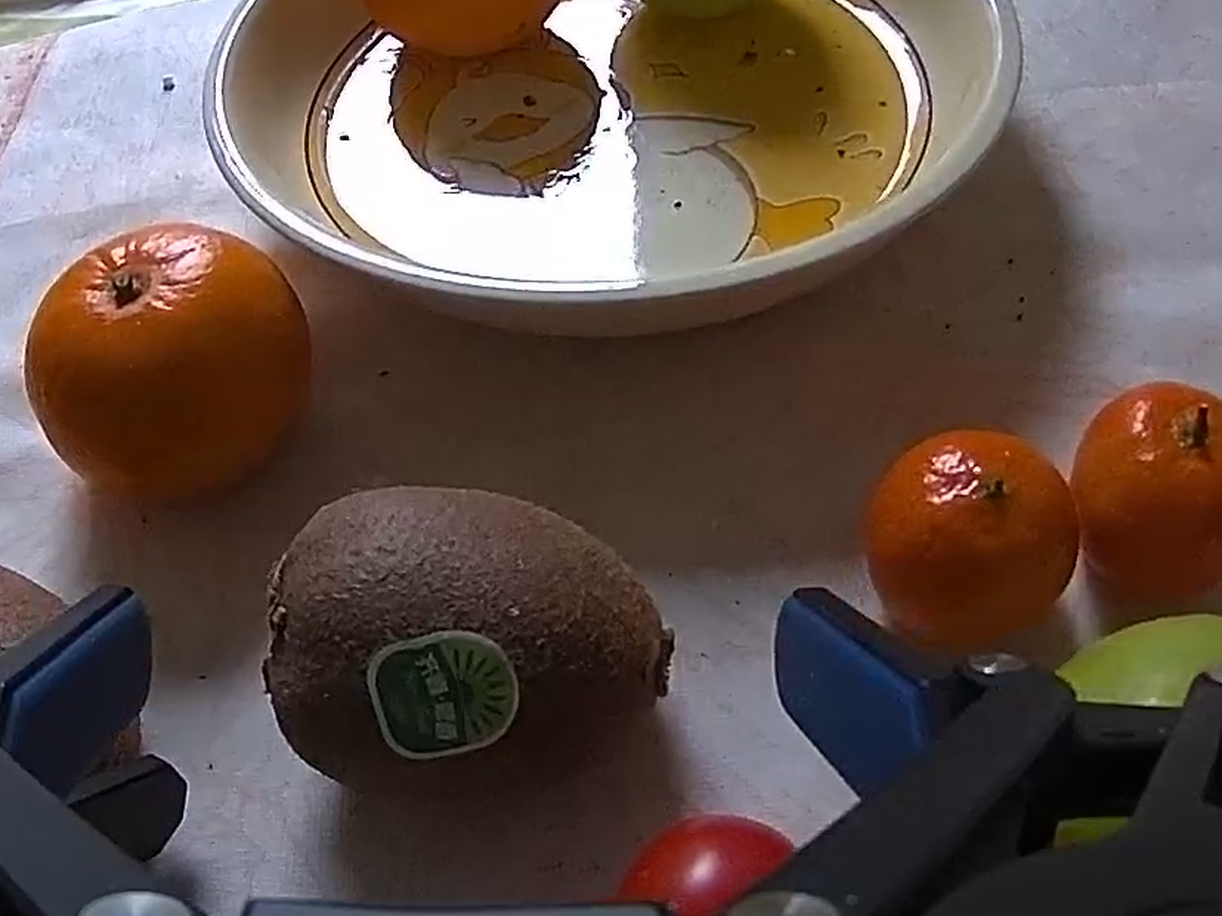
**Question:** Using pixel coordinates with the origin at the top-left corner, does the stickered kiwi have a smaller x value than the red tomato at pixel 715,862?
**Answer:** yes

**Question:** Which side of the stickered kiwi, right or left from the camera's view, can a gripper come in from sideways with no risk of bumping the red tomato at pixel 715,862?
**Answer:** left

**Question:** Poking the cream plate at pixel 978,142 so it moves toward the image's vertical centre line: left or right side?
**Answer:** right

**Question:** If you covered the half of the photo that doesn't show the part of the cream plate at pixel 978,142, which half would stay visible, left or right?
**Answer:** right

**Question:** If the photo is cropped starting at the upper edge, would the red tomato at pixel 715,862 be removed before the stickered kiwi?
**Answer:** no

